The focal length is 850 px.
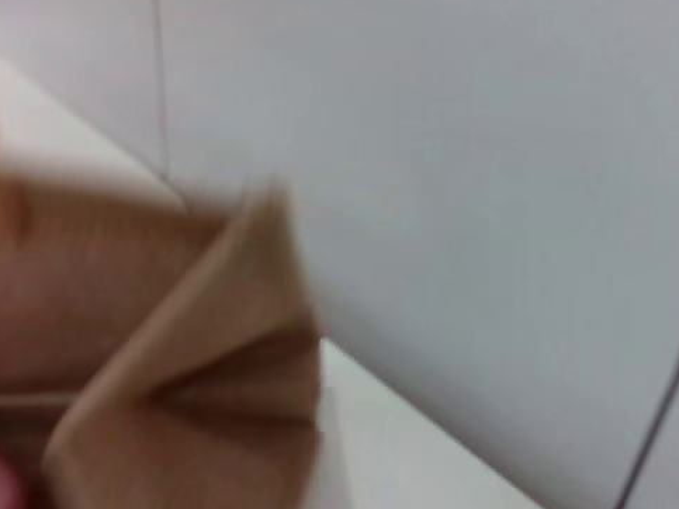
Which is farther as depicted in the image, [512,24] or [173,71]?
[173,71]

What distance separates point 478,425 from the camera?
0.490 metres

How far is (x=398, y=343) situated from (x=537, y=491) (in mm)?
112

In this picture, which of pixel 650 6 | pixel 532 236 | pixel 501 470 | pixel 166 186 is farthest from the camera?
pixel 166 186

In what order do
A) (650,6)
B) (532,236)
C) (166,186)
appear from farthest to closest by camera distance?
(166,186), (532,236), (650,6)

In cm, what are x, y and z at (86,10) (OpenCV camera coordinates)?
(-18.9, -18.3, 63.2)

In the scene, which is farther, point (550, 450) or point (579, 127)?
point (550, 450)

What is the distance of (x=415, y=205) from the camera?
45.5 centimetres

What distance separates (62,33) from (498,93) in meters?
0.425

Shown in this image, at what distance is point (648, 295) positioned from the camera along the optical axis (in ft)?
1.218

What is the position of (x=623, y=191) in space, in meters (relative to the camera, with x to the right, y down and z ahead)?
(0.118, -0.026, 0.357)

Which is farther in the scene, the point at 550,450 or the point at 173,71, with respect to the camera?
the point at 173,71

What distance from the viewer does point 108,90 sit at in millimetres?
657

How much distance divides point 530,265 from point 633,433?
0.092 meters

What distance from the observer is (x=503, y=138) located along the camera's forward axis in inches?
15.42

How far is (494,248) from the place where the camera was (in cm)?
42.5

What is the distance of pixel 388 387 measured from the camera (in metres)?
0.533

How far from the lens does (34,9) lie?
692mm

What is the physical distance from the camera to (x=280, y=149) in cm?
52.4

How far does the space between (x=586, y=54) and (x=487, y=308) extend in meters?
0.152

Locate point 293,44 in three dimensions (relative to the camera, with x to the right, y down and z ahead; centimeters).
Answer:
(-2.6, -11.8, 47.5)

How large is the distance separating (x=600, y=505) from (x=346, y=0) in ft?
0.946

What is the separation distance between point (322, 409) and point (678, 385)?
18.9 centimetres
